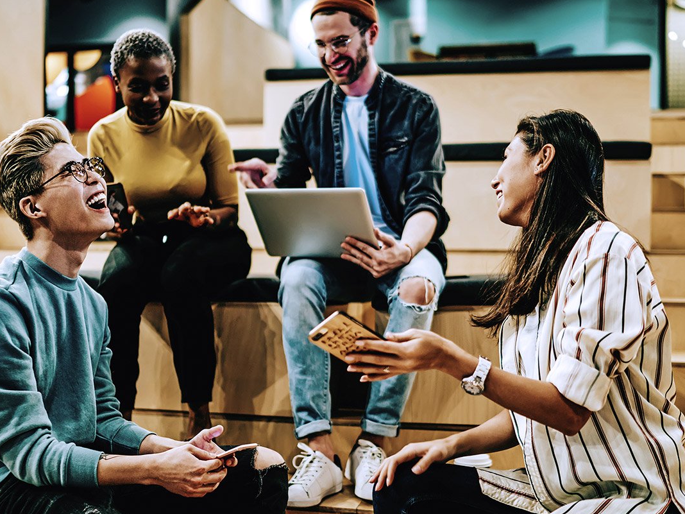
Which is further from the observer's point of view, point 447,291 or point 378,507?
point 447,291

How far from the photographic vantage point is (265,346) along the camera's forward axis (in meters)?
2.01

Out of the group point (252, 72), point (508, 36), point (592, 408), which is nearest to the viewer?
point (592, 408)

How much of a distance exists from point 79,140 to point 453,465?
3737 mm

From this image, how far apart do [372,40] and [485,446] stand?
132 centimetres

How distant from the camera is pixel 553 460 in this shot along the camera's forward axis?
107 centimetres

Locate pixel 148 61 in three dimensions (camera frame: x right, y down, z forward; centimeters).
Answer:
(-56, -56, 188)

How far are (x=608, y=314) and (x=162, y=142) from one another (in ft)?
4.88

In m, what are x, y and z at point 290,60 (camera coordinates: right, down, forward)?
(-0.62, -2.33, 7.89)

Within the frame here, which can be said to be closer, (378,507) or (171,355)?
(378,507)

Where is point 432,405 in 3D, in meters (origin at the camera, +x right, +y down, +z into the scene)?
(0.26, 0.43, 1.94)

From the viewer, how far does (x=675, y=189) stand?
9.80 ft

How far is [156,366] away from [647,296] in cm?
150

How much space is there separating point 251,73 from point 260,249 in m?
3.88

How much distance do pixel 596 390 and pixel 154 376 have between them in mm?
1464

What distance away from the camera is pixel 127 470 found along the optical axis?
3.25 feet

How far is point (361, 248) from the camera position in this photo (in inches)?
68.4

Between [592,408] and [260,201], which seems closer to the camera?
[592,408]

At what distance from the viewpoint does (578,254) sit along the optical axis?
1015mm

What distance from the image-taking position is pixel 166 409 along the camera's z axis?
6.71ft

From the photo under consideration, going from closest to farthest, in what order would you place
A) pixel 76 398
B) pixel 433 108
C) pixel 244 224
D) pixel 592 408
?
1. pixel 592 408
2. pixel 76 398
3. pixel 433 108
4. pixel 244 224

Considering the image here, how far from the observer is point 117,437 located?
1214 mm

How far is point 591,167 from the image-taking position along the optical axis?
111cm
